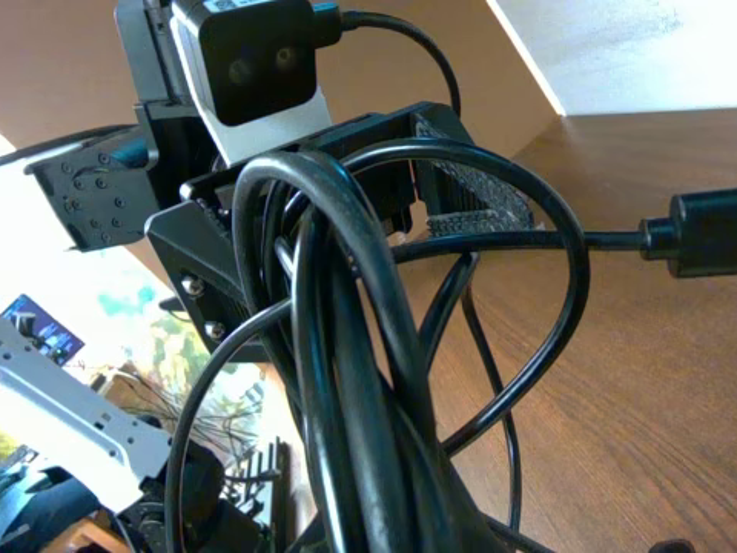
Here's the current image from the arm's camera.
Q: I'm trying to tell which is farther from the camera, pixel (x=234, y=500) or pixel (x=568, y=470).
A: pixel (x=234, y=500)
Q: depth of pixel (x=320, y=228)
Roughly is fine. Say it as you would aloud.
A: eight centimetres
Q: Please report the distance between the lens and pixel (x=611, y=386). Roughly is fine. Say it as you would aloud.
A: forty centimetres
